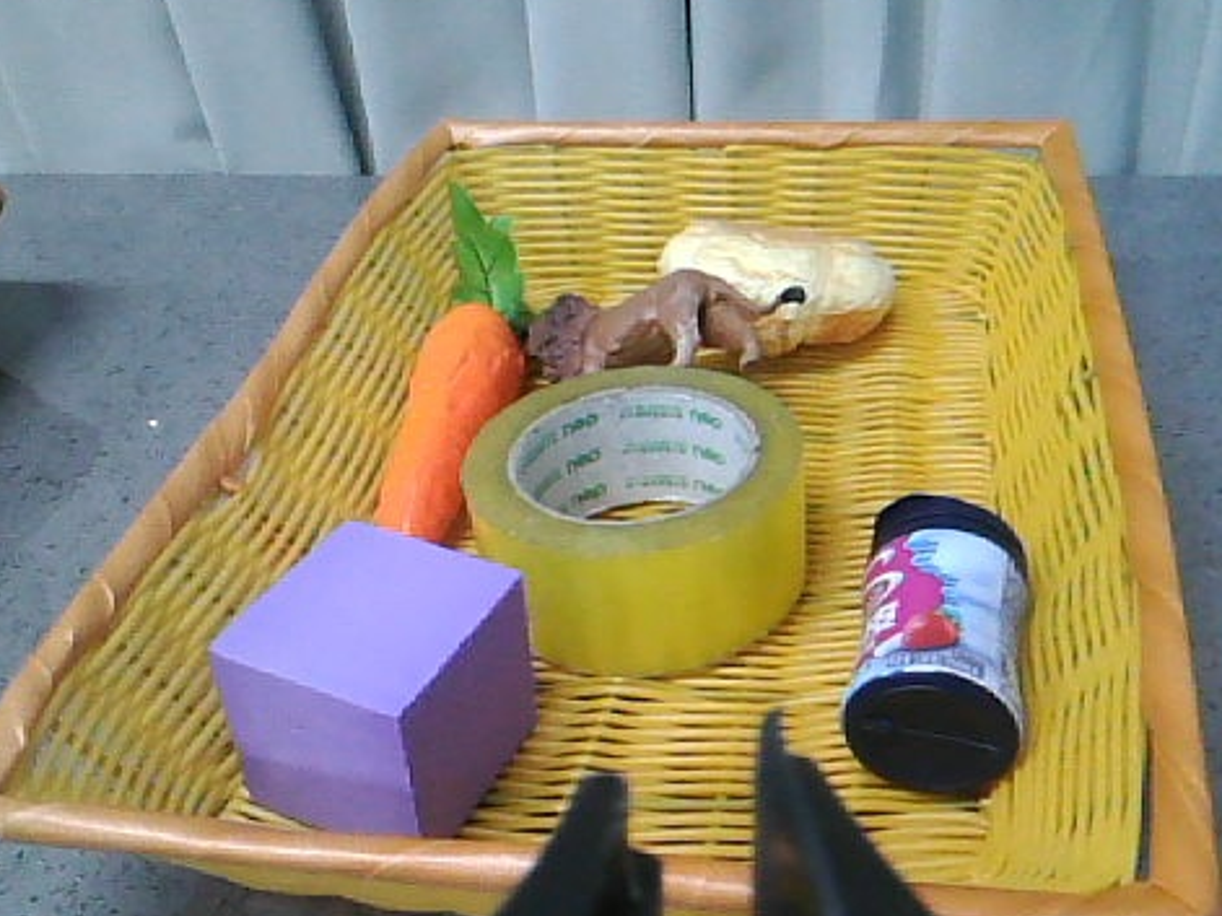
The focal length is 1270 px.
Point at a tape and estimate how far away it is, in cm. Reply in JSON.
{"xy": [647, 595], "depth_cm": 37.6}
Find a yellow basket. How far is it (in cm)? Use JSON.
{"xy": [992, 393], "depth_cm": 50.1}
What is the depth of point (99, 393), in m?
0.567
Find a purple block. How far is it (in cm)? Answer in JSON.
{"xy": [377, 678], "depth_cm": 31.9}
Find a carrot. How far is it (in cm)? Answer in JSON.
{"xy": [468, 372], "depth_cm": 48.0}
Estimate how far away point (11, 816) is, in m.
0.288
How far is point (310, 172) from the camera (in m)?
0.744
